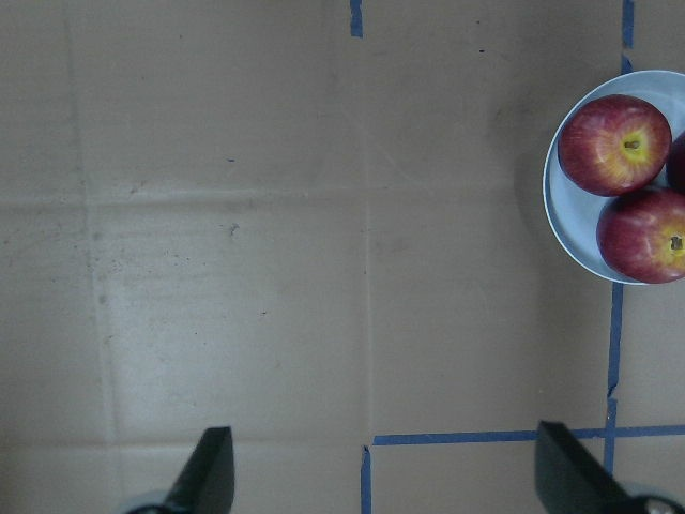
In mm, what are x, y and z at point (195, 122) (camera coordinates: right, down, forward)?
(-131, -120, 438)

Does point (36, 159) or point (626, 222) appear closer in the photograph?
point (626, 222)

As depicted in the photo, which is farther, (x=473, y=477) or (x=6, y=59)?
(x=473, y=477)

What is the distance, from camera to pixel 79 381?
469mm

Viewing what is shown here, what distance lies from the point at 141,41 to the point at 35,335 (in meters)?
0.285

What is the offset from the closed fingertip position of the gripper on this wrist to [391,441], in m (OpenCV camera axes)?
(0.034, 0.120, 0.321)

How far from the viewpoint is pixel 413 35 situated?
1.405 ft

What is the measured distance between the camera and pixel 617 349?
1.541 ft

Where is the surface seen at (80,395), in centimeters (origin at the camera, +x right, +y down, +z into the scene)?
(-25.0, 13.0, 47.0)

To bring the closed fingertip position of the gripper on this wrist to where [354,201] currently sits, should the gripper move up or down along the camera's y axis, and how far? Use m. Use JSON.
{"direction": "up", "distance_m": 0.109}

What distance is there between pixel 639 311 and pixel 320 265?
0.989 ft

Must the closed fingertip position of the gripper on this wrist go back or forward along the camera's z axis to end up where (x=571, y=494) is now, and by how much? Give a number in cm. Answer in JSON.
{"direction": "back", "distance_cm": 3.9}

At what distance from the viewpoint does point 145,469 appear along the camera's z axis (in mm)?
481

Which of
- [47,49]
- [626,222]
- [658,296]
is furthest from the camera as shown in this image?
[658,296]

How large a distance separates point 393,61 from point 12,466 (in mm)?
524

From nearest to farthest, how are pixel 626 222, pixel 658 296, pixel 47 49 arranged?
1. pixel 626 222
2. pixel 47 49
3. pixel 658 296

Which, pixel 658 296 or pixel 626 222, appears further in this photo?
pixel 658 296

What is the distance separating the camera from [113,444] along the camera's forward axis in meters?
0.477

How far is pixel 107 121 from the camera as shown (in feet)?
1.433

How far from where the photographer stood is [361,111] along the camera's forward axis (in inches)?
17.20

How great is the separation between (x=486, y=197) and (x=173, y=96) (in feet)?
0.954

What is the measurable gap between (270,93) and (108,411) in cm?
33.4

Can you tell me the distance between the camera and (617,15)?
1.398 feet

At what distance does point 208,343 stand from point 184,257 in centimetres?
8.3

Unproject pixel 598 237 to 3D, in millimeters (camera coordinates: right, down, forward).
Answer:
(222, -19, 432)

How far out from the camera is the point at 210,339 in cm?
46.5

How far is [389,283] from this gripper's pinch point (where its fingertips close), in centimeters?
30.2
